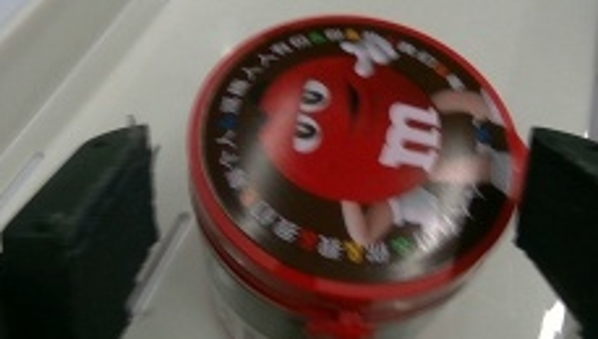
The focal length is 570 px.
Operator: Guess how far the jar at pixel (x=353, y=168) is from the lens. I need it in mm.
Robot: 94 mm
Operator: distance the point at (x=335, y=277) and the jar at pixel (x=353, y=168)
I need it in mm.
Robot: 23 mm
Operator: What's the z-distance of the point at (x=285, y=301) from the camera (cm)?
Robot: 9.5 cm
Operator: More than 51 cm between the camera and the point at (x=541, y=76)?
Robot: no
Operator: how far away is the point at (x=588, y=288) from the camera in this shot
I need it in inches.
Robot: 3.3 in
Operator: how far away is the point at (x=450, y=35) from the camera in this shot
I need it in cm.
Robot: 23.0 cm
